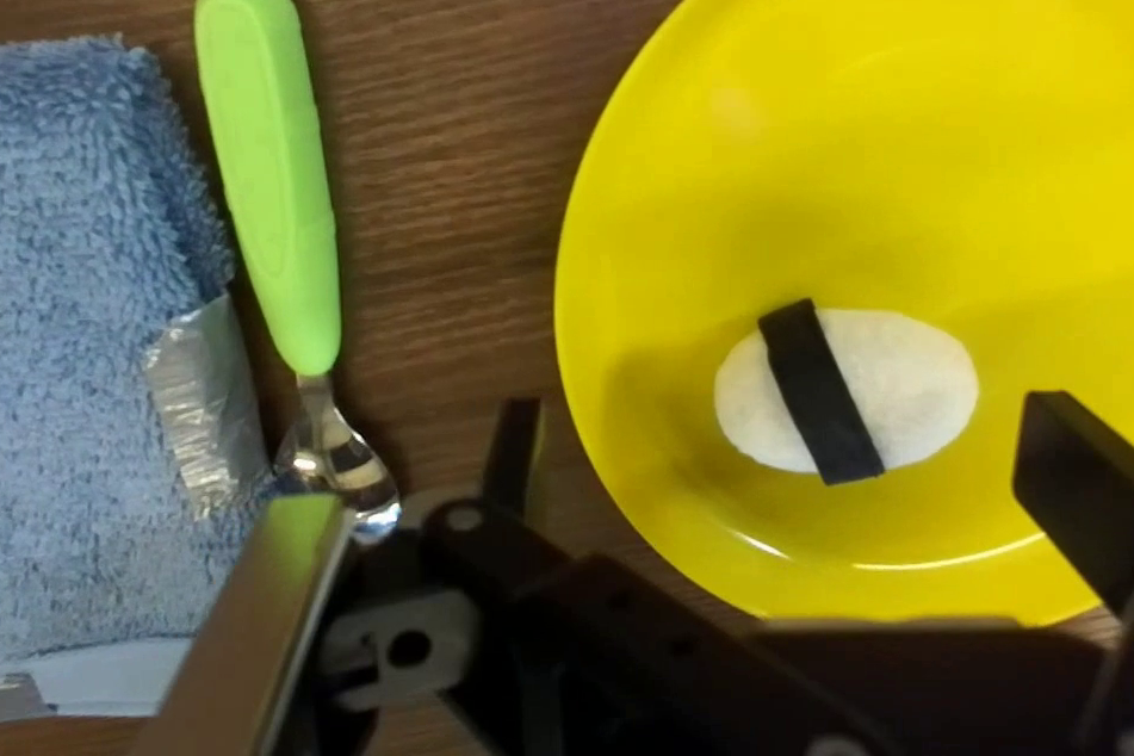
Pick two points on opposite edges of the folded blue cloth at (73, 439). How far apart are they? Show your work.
Real size ≈ 15.0 cm
Edge pixels: (73, 38), (73, 661)
Size in the image = 661 - 38 = 623 px
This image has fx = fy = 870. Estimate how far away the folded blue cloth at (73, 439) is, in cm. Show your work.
Depth = focal length × real size / size in the image = 870 × 15.0 / 623 = 20.9 cm
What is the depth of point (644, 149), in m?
0.203
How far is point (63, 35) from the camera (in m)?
0.195
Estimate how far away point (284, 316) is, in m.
0.202
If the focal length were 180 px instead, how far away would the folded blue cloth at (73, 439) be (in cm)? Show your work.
Depth = focal length × real size / size in the image = 180 × 15.0 / 623 = 4.3 cm
